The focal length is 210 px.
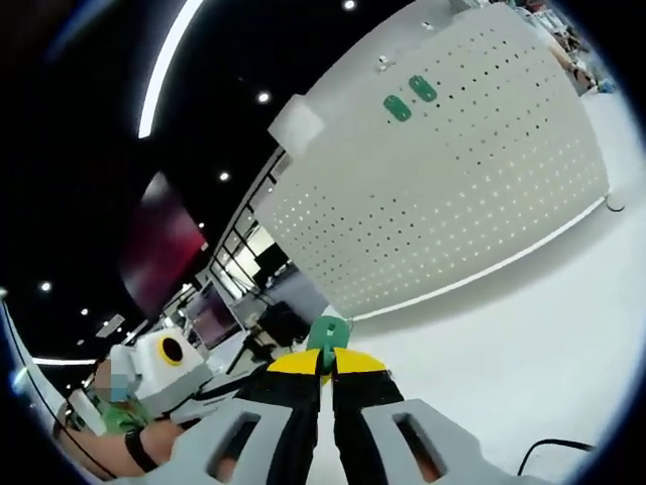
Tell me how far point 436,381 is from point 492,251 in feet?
0.76

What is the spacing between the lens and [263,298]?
9.119 feet

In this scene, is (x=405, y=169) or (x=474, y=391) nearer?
(x=474, y=391)

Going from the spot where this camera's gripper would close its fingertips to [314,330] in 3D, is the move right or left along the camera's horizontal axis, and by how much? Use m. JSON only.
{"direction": "left", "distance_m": 0.019}

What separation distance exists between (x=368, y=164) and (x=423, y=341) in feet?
1.00

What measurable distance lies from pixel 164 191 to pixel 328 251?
604 millimetres

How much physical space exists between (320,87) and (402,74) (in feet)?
9.56

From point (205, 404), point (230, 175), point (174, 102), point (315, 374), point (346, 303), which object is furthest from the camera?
point (230, 175)

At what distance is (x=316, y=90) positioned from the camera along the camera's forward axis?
93.65 inches

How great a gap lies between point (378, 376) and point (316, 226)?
37.8 centimetres

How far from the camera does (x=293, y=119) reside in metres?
2.51

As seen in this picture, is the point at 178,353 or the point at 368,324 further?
the point at 368,324

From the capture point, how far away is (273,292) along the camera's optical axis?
2640 mm

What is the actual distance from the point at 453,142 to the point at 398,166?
9.8 cm

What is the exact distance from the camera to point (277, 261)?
9.872 feet

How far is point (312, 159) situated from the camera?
360 mm

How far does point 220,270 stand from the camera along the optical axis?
6104 mm

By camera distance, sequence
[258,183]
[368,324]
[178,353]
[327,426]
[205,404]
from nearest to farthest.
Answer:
1. [205,404]
2. [178,353]
3. [327,426]
4. [368,324]
5. [258,183]

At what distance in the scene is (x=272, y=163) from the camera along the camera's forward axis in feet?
12.62

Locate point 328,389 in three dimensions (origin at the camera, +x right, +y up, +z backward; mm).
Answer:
(5, -272, -353)

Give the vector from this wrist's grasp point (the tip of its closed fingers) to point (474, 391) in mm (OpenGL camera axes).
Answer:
(164, -112, -35)

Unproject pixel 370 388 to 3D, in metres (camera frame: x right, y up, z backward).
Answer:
(0.017, -0.052, -0.067)

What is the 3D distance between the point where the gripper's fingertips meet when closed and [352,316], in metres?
0.43

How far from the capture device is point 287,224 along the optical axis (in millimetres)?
473

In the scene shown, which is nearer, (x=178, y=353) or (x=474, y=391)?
(x=178, y=353)

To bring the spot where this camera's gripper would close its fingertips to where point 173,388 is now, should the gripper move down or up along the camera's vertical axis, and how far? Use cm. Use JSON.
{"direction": "down", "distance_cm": 5.2}

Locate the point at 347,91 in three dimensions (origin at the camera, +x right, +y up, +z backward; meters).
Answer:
(0.284, 2.066, -2.218)
